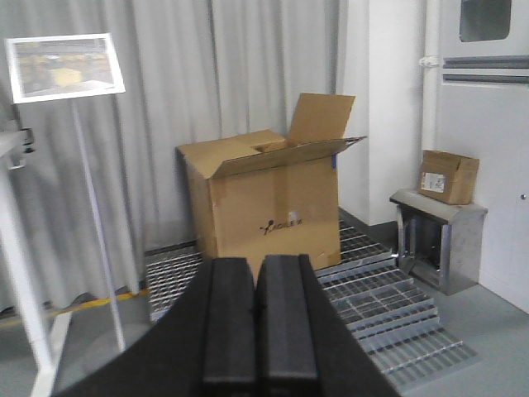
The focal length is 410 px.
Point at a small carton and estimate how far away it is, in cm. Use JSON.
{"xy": [448, 175], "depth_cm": 171.7}
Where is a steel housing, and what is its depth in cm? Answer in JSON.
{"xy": [434, 240], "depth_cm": 175.5}
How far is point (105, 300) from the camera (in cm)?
191.6
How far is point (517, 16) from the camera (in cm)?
142.8
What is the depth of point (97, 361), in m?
1.483
